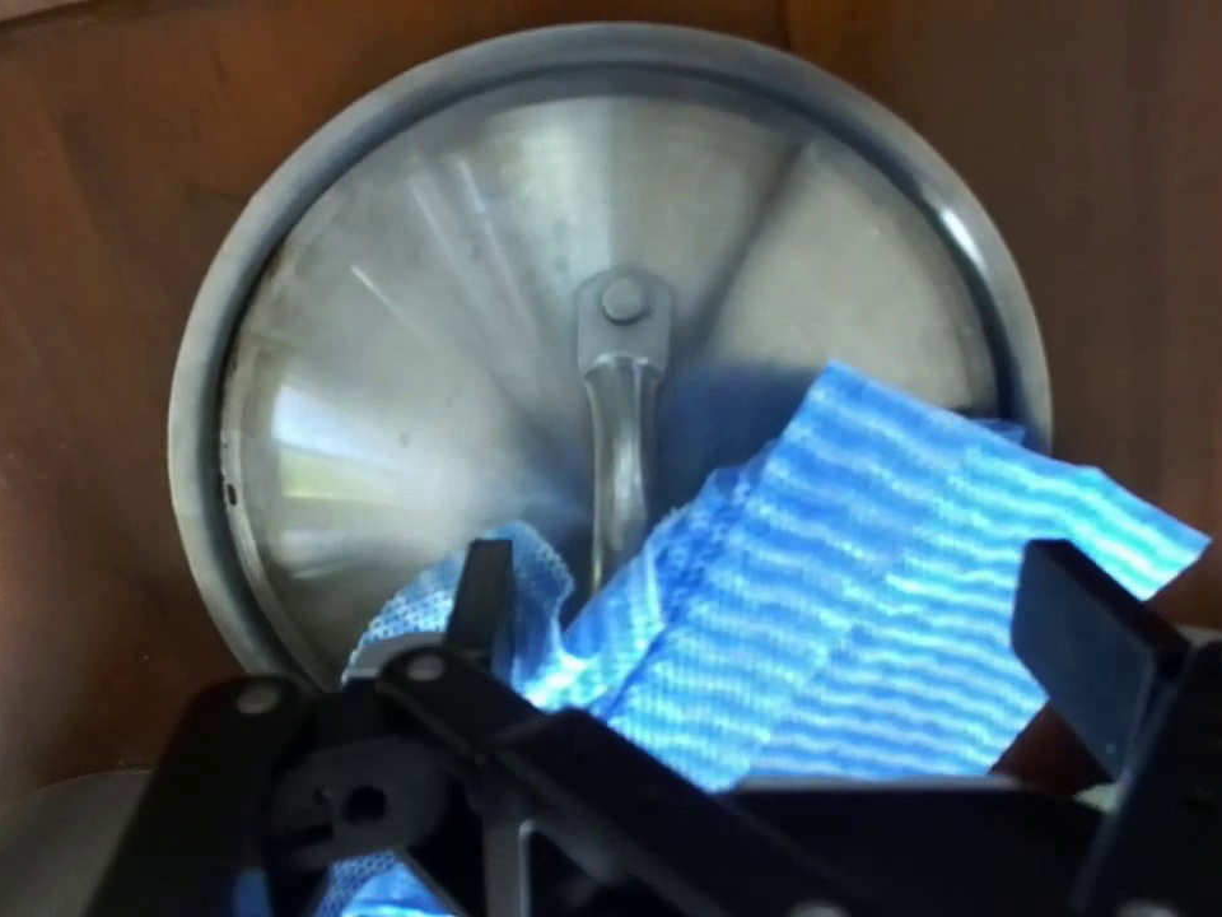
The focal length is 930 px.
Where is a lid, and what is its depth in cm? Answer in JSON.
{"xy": [461, 369], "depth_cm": 20.3}
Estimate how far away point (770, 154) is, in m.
0.184
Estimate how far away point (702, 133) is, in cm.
18.3
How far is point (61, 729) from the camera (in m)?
0.242
